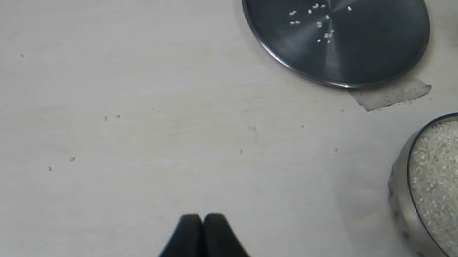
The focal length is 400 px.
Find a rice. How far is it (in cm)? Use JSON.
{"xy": [434, 160], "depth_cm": 32.1}
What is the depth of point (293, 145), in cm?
37.4
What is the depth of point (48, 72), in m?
0.36
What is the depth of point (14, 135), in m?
0.34
